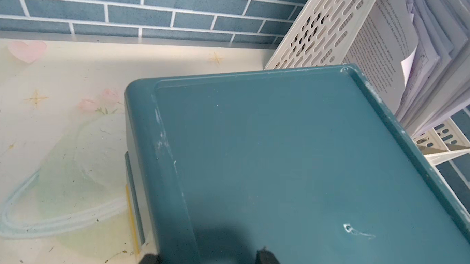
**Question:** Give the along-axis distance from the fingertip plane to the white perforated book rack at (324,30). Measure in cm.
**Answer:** 32.2

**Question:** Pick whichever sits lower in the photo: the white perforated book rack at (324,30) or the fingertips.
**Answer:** The fingertips

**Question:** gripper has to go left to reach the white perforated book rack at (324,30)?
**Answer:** No

